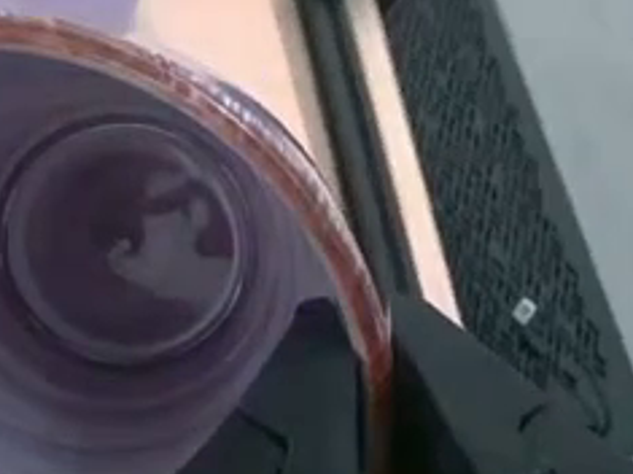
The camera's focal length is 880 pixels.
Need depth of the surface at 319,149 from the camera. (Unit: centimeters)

41.1 centimeters.

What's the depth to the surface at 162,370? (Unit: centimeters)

15.2 centimeters.

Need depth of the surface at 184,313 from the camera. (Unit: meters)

0.156 meters.

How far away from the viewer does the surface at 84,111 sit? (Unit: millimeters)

140 millimeters.

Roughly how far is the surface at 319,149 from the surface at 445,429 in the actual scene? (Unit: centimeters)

34.3 centimeters.

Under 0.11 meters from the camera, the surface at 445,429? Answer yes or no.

Yes.

